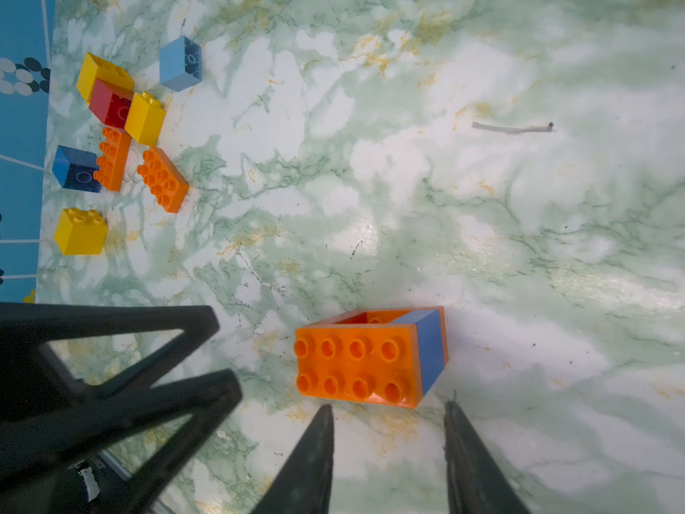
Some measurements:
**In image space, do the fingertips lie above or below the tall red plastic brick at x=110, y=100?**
The fingertips appear below the tall red plastic brick at x=110, y=100 in the frame.

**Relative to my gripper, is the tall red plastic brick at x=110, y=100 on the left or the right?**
Hmm, left.

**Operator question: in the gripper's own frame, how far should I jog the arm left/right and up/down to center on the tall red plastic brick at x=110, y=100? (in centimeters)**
Shift 26.6 cm to the left and 8.7 cm up.

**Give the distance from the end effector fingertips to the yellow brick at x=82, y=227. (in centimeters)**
40.1 cm from the fingertips.

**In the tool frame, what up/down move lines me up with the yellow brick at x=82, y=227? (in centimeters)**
The TCP, moving up or down in gripper coordinates to center on the yellow brick at x=82, y=227, needs to go 2.6 cm down.

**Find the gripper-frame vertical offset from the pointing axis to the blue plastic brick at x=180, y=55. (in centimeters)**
The up/down offset of the blue plastic brick at x=180, y=55 from the tool axis, in the gripper's frame, is 12.0 cm up.

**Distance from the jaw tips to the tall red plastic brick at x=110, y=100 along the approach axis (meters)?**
Still 0.246 m.

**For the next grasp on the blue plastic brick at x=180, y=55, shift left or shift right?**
Looks like left.

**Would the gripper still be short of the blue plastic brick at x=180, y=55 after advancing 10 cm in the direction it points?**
Yep

